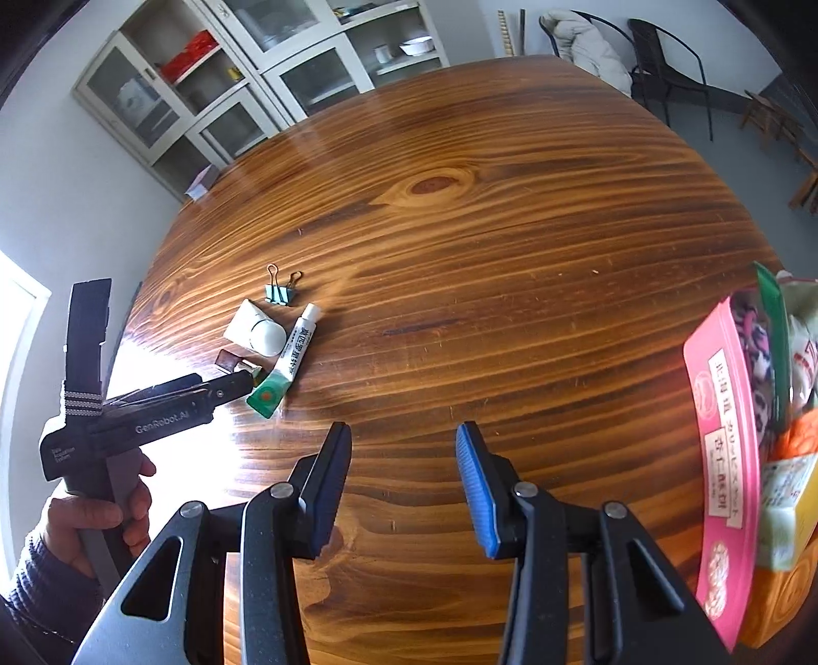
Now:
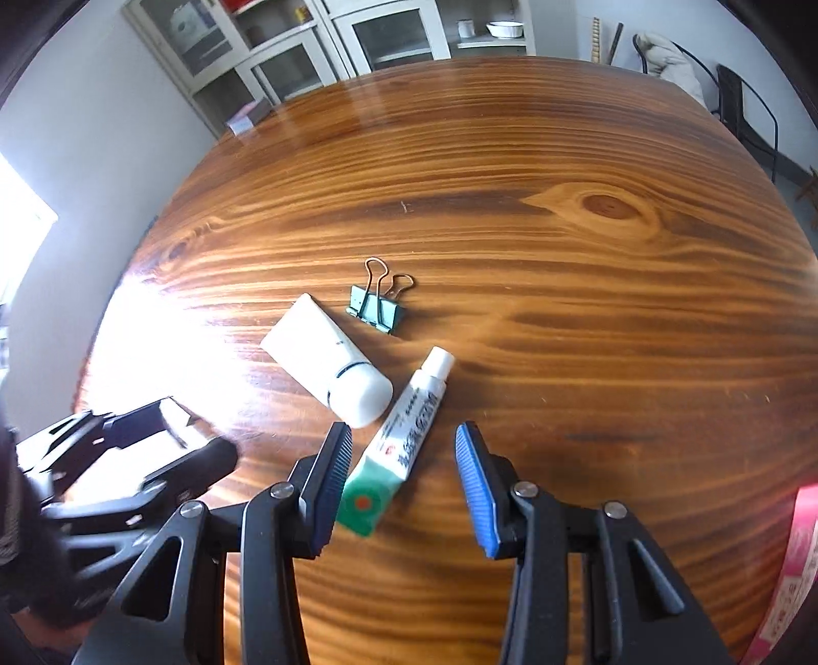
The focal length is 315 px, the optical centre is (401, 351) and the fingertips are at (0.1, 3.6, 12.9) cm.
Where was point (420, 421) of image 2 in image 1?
[298, 345]
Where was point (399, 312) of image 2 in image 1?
[291, 292]
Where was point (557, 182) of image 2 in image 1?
[396, 182]
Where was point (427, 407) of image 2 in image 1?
[301, 337]
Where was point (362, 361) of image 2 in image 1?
[266, 320]
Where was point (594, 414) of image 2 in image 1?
[404, 316]
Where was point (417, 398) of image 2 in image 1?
[296, 332]
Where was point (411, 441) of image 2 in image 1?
[293, 357]
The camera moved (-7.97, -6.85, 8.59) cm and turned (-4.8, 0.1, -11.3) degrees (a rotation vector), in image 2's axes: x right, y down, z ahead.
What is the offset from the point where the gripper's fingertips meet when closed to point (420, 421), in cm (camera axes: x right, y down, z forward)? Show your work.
In image 1: (298, 345)
Lens distortion: small
With the camera's turn undone = (298, 345) rotated by (4.8, -0.1, 11.3) degrees = (302, 298)
Parallax in y = 298 - 421 = -123 px
Pixels from centre = 298 - 351 = -53 px
Depth = (focal length · move down - pixels from centre · move ahead) / parallax = (315 · (-6.85) - (-53) · 8.59) / (-123) = (-2157.75 - (-455.27)) / (-123) = -1702.48 / (-123) = 13.8 cm
Right of the camera = (x - centre x) · depth / focal length = (420 - 401) · 13.8 / 315 = 0.8 cm
Down from the camera = (y - centre y) · depth / focal length = (421 - 351) · 13.8 / 315 = 3.1 cm
From the fingertips = (right, down, depth) - fingertips = (0.8, 3.1, 13.8) - (0.1, 3.6, 12.9) = (0.7, -0.5, 0.9) cm
Between the fingers? maybe
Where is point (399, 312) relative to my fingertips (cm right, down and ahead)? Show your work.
In image 1: (291, 292)
Lens distortion: too large to triangulate
Depth by eye ≈ 16.4 cm
Right of the camera = (x - centre x) · depth / focal length = (399 - 401) · 16.4 / 315 = -0.1 cm
Down from the camera = (y - centre y) · depth / focal length = (312 - 351) · 16.4 / 315 = -2.0 cm
From the fingertips = (right, down, depth) - fingertips = (-0.1, -2.0, 16.4) - (0.1, 3.6, 12.9) = (-0.2, -5.6, 3.5) cm
Between the fingers? no
